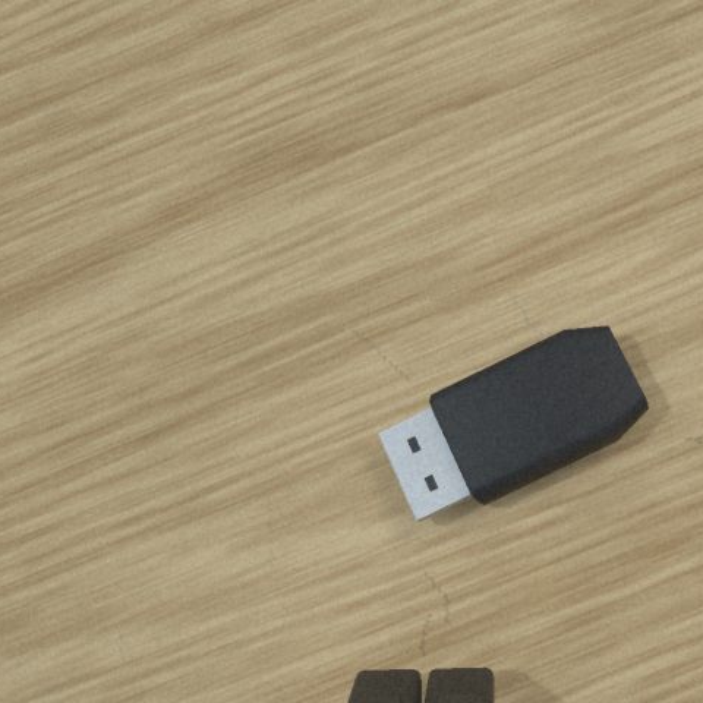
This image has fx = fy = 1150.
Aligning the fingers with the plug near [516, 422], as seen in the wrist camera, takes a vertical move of 3.7 centimeters up.
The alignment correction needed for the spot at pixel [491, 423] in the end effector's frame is 0.9 centimeters right and 3.6 centimeters up.
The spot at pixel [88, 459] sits 6.6 centimeters from the gripper's fingertips.
